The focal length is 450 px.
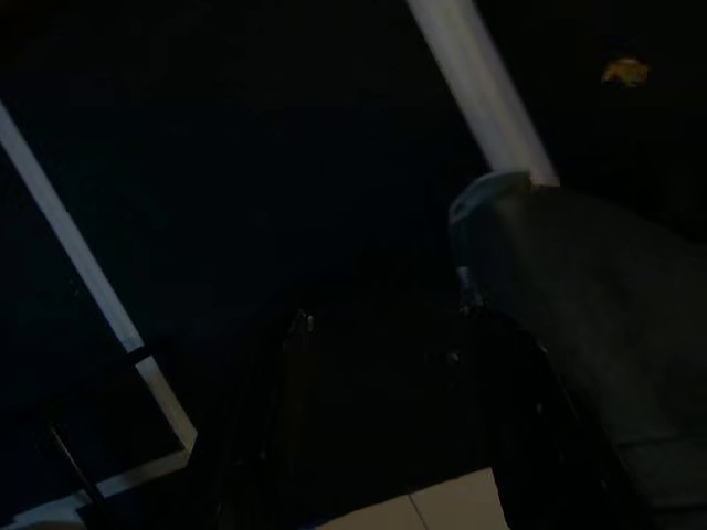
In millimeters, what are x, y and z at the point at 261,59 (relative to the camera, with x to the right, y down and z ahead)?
(-96, -205, 448)

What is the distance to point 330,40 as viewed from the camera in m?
0.43

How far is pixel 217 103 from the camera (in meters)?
0.47

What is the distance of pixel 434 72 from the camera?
424mm

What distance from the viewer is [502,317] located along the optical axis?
0.307 feet

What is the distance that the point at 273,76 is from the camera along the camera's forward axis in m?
0.45

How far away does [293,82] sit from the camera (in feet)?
1.47

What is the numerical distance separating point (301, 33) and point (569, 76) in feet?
0.84

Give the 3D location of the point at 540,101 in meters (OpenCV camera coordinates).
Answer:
(0.173, -0.154, 0.423)

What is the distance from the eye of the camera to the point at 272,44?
44.1 centimetres

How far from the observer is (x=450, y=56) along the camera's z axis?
1.366ft

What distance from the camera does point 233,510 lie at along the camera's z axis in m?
0.06

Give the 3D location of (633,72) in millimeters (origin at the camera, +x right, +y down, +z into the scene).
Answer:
(252, -175, 408)
